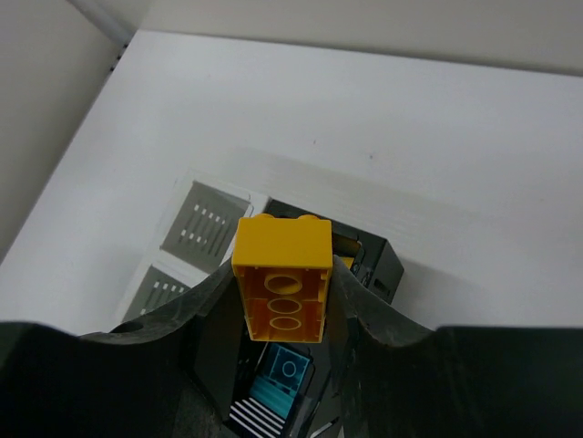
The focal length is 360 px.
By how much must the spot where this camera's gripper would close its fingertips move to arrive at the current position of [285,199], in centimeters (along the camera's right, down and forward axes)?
(-1.2, -4.1, 31.3)

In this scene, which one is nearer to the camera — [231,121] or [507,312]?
[507,312]

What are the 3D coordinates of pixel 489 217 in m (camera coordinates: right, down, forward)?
(0.196, 0.001, 0.366)

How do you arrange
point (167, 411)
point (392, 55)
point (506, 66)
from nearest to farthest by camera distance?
point (167, 411) < point (506, 66) < point (392, 55)

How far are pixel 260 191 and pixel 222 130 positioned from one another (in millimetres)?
130

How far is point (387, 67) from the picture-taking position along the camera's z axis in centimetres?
46.8

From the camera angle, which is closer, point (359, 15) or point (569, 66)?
point (569, 66)

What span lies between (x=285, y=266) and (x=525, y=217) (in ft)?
1.092

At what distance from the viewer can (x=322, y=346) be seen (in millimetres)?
259

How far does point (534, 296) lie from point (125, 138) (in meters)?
0.637

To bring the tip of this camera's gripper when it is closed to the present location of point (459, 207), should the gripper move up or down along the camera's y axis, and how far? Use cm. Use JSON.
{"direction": "up", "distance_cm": 2.9}

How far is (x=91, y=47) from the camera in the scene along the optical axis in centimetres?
71.1

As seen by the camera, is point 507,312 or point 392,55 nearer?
point 507,312

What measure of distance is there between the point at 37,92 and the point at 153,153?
0.290 meters

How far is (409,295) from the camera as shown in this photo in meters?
0.371

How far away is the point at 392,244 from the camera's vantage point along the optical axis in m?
0.394

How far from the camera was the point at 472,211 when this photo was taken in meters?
0.374

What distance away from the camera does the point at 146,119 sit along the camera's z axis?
24.34 inches

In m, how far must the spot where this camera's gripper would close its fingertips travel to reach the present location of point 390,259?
0.169

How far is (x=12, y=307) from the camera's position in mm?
591

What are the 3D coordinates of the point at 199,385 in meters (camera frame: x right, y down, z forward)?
(-0.022, 0.037, 0.078)

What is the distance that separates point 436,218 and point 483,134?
10.9 centimetres

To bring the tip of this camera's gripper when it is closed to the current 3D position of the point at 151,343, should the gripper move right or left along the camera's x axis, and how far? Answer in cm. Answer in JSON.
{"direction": "left", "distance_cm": 1.7}

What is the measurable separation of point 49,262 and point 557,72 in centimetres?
77.0

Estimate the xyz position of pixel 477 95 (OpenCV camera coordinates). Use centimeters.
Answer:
(20.7, -14.0, 41.1)

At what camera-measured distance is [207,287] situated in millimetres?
104

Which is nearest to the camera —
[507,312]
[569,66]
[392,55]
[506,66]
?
[507,312]
